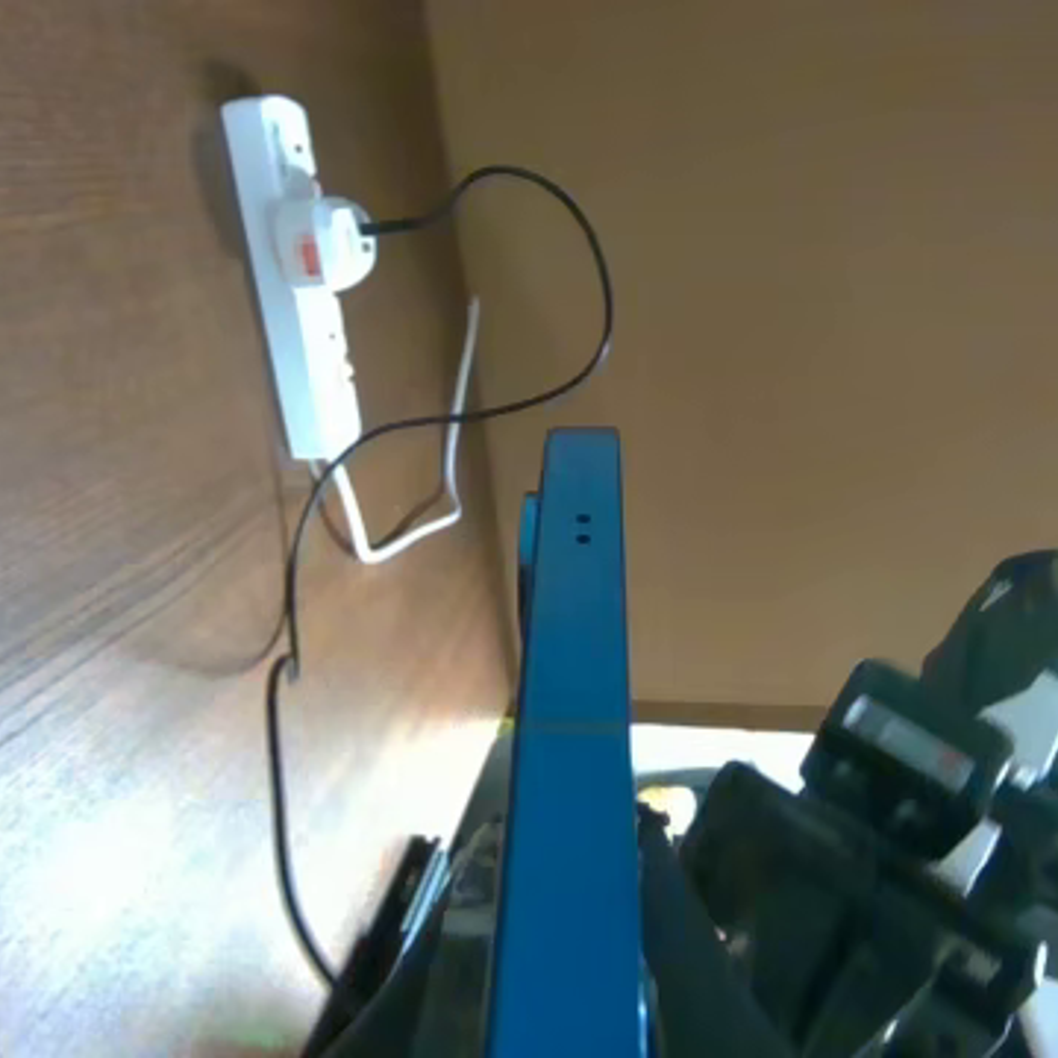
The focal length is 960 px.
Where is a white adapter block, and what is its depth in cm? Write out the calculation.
Pixel: (268, 130)
Opposite edges: (282, 98), (346, 448)
Span in the image = √((346 − 282)² + (448 − 98)²) = 356 px
True span ≈ 20.3 cm
Depth = focal length × true span ÷ span in the image = 960 × 20.3 ÷ 356 = 54.7 cm
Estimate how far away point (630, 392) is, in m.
0.939
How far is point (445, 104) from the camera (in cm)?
88.4
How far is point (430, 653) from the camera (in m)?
0.807
